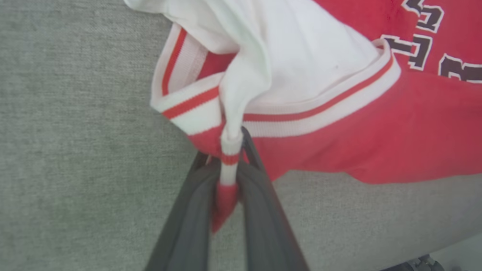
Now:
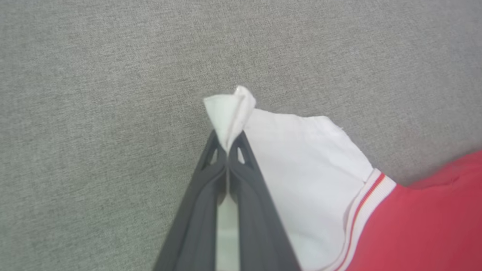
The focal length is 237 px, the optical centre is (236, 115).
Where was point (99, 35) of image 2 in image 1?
out of view
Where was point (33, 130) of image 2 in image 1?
out of view
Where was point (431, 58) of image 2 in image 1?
out of view
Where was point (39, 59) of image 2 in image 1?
out of view
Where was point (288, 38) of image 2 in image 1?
out of view
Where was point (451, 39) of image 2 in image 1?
out of view
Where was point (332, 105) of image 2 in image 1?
out of view
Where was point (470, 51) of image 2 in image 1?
out of view
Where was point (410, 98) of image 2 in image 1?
out of view
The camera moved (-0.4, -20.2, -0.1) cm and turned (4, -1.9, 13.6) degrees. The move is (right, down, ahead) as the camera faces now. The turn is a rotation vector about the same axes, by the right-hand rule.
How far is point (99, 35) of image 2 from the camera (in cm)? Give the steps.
In image 1: out of view, so can't triangulate
Depth by eye: about 17.8 cm
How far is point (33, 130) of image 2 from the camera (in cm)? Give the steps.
In image 1: out of view, so can't triangulate
Depth by eye: about 15.1 cm
